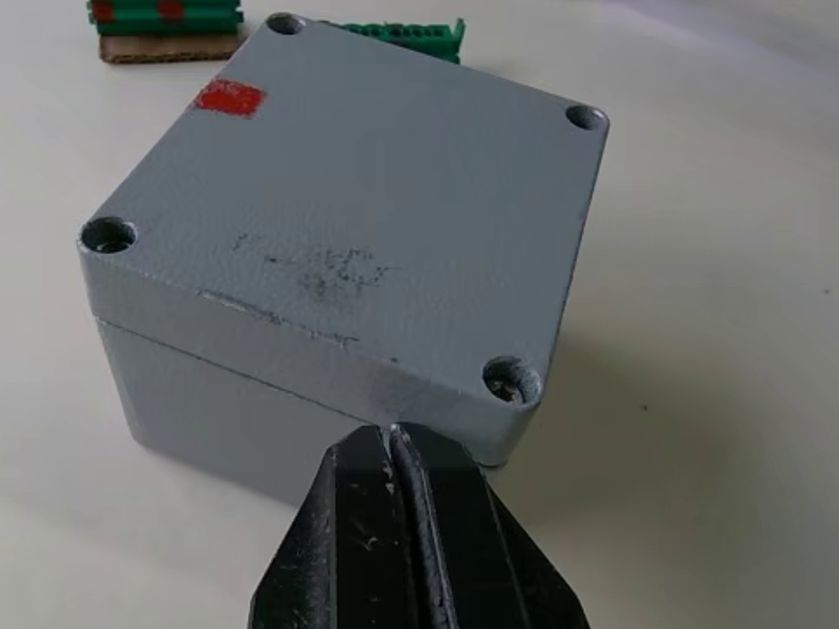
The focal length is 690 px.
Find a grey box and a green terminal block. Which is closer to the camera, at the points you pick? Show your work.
Grey box: at (341, 249), depth ≈ 10.7 cm
Green terminal block: at (158, 14), depth ≈ 21.5 cm
Depths: 10.7 < 21.5
Closer: grey box
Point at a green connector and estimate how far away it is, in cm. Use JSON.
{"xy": [436, 37], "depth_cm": 21.9}
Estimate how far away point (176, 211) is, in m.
0.108
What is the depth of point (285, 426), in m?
0.118
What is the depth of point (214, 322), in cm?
10.4
